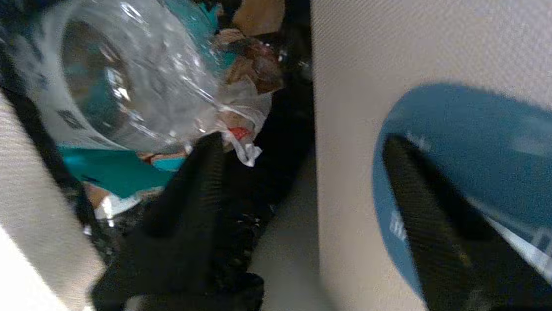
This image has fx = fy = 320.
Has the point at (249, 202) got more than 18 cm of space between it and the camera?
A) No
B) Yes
B
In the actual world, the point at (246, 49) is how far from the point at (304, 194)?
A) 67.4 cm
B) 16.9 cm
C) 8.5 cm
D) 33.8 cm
B
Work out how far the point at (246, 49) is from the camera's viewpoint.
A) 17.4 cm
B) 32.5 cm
B
